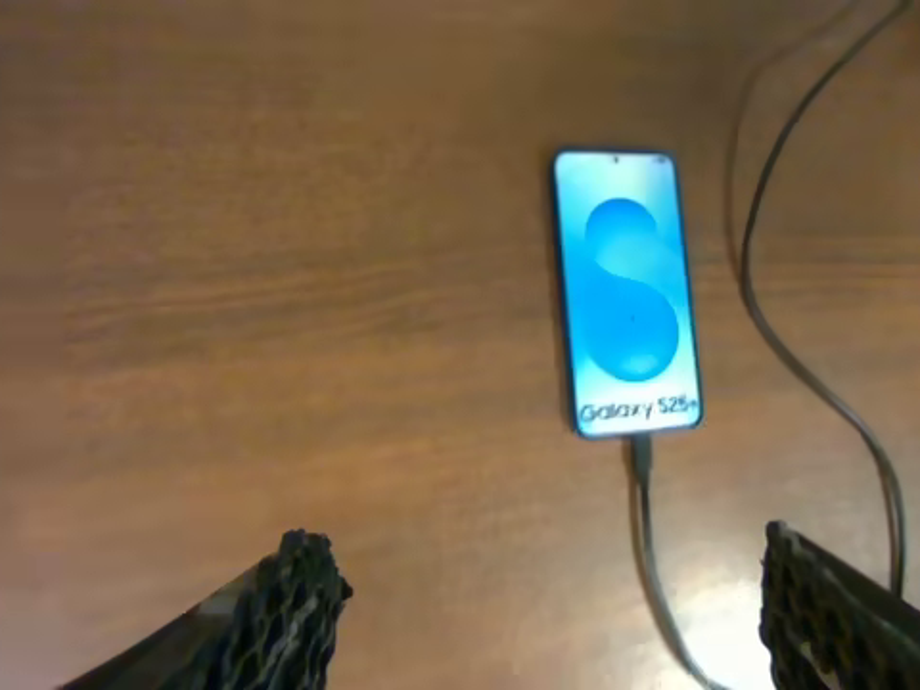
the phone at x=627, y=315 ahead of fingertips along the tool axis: 9 in.
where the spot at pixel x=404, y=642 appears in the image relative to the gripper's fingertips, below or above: Below.
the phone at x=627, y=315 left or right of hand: Right.
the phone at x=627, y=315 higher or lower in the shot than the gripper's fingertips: Higher.
